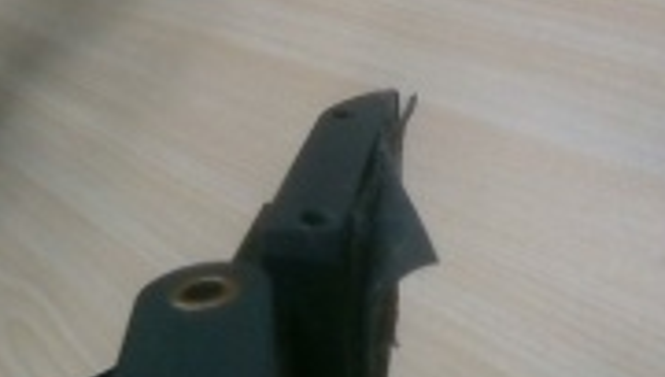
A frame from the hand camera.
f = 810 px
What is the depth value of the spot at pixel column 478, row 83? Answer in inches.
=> about 8.9 in
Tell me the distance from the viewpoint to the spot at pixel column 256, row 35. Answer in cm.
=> about 30.1 cm
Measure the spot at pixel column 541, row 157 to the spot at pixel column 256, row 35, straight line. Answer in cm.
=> about 13.7 cm
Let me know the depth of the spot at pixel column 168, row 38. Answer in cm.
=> about 33.7 cm
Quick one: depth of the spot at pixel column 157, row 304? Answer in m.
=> about 0.071 m
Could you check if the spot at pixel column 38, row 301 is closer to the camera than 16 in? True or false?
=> true
